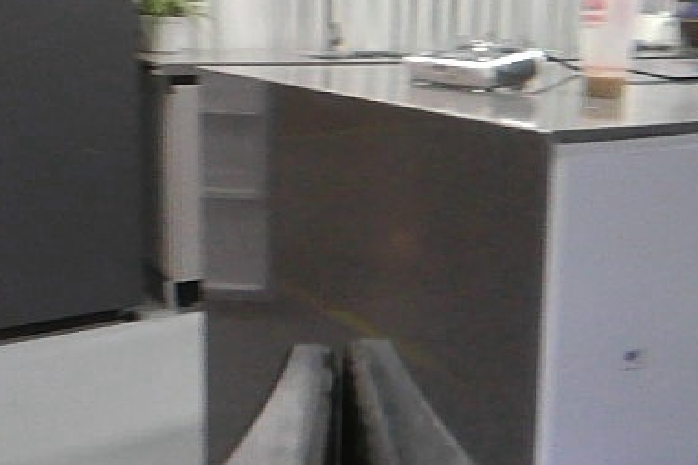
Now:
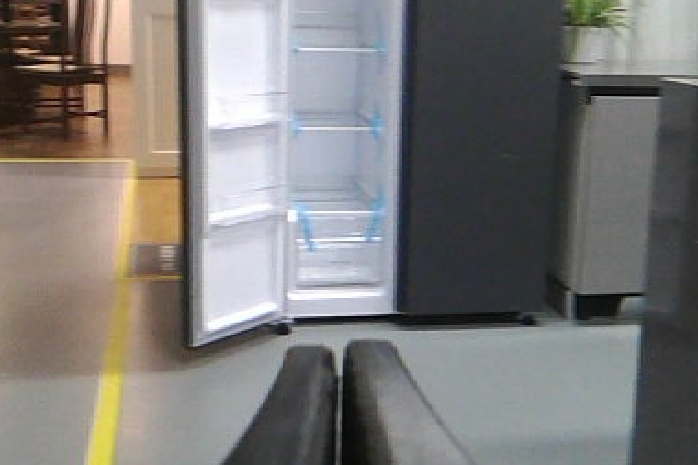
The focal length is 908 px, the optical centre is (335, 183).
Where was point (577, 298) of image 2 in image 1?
[178, 286]
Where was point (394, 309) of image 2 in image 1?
out of view
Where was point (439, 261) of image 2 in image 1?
[26, 266]
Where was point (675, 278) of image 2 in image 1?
[225, 261]
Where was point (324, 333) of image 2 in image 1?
out of view
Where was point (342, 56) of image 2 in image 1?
out of view
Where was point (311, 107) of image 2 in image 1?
out of view
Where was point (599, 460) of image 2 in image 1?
[191, 445]
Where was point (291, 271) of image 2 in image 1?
out of view
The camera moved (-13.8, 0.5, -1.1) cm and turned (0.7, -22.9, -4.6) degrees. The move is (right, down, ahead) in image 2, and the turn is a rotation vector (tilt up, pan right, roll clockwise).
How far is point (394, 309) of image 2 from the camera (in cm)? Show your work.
In image 1: out of view, so can't triangulate
Depth by eye ≈ 290.7 cm
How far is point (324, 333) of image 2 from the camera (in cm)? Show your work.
In image 1: out of view, so can't triangulate
Depth by eye ≈ 277.9 cm
